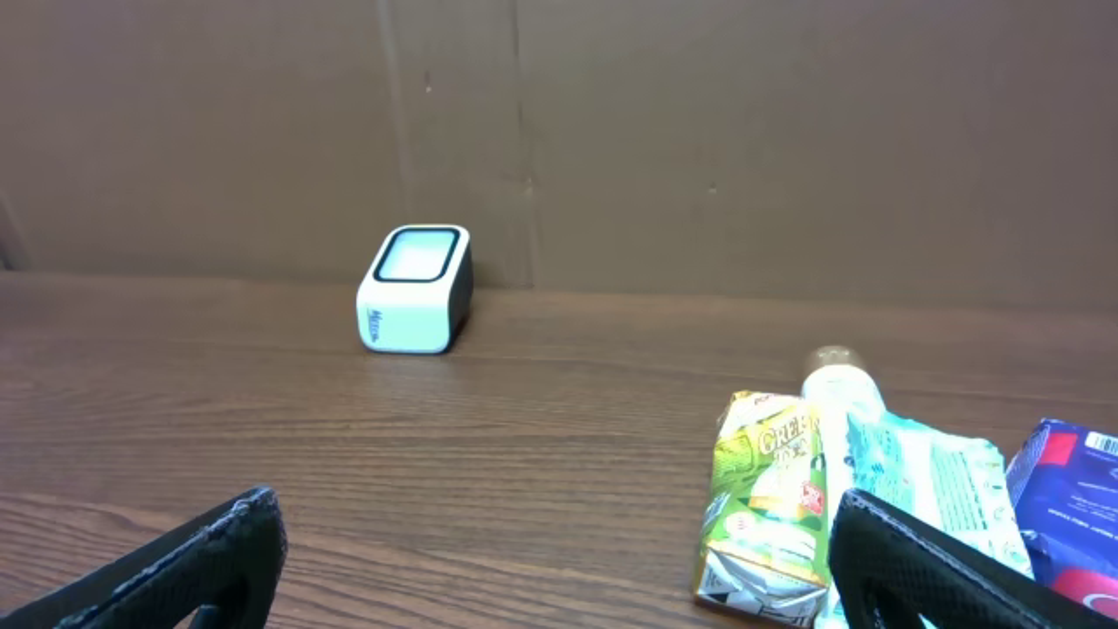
(1) Does the green pouch miss out on being the more distant of it and the scanner from the lens?
Solution: yes
(2) Drawing a vertical divider line midway between the green pouch and the scanner, which side of it is the scanner on, right or left?
Solution: left
(3) If the photo were rotated 90 degrees clockwise, which would be further left: the scanner or the green pouch?
Solution: the green pouch
(4) If x-coordinates increased from the right edge toward the left edge, would the green pouch have a lower x-coordinate than the scanner?
Solution: yes
(5) To focus on the scanner instead of the green pouch, should a photographer set the lens farther or nearer?
Solution: farther
(6) If this image were a map with north pointing up, which of the scanner or the green pouch would lie further north?
Solution: the scanner
